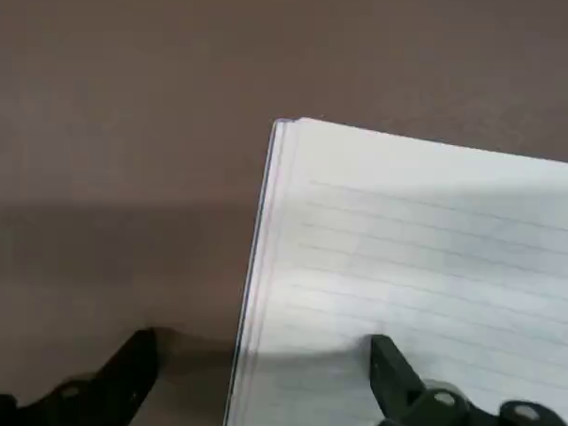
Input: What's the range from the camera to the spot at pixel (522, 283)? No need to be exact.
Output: ~5 inches
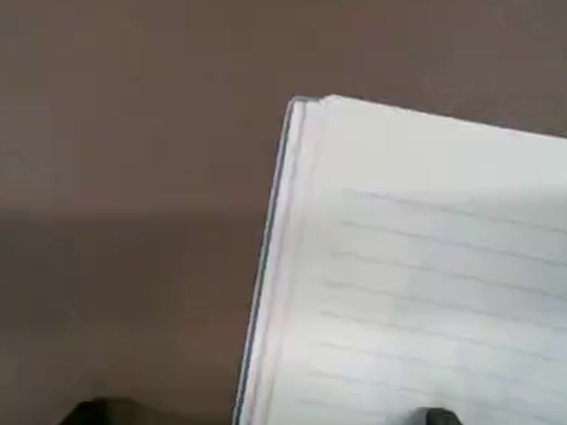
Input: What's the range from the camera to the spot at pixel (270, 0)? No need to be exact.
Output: ~6 inches
